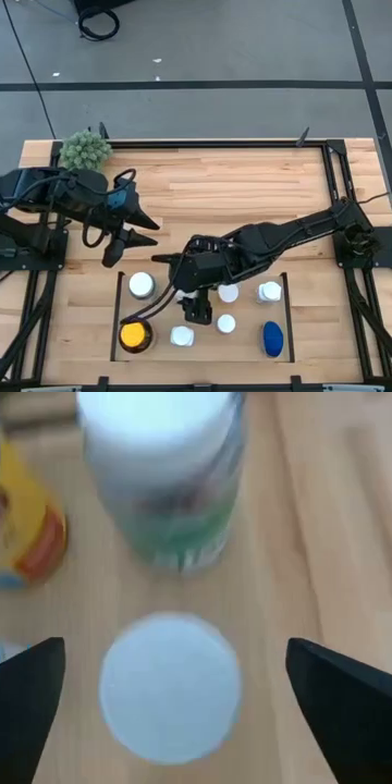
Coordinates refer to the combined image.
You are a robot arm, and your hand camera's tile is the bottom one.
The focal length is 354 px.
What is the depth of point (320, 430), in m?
0.377
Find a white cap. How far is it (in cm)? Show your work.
Position in the image: (171, 686)
Edge pixels: (169, 614), (169, 763)
Size in the image = 763 - 614 = 149 px
Actual size ≈ 4.1 cm
Depth = focal length * actual size / size in the image = 354 * 4.1 / 149 = 9.7 cm
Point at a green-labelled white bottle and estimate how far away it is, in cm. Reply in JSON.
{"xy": [166, 480], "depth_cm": 11.6}
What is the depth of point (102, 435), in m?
0.104
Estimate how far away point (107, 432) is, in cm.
10.4
